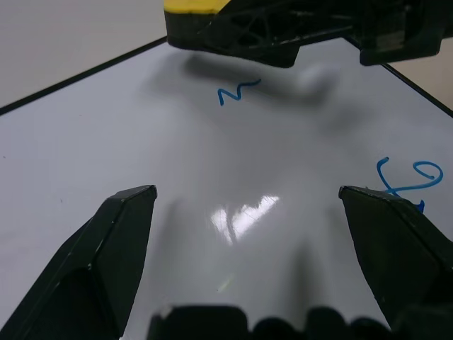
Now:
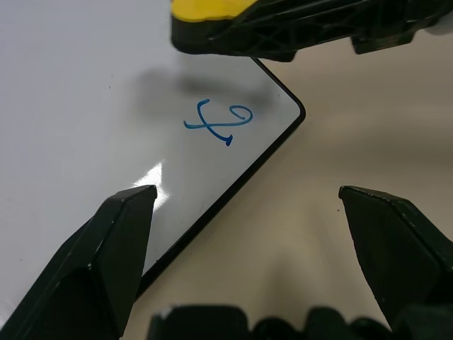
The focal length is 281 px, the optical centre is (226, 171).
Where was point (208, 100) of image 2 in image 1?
moved
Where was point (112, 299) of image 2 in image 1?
on the gripper
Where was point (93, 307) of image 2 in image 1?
on the gripper
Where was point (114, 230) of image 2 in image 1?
on the gripper
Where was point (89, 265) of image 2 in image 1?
on the gripper
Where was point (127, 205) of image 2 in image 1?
on the gripper
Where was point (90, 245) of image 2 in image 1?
on the gripper
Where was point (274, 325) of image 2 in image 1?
on the gripper
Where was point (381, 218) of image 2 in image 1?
on the gripper
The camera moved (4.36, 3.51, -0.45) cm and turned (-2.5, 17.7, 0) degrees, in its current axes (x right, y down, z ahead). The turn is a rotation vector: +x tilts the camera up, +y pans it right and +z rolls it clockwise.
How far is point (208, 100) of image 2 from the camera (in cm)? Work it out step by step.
Same point in image 1: it moved, so can't triangulate
Estimated depth ≈ 17.0 cm
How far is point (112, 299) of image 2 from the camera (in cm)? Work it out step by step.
Same point in image 1: it moves with the camera, so can't triangulate
Estimated depth ≈ 6.5 cm
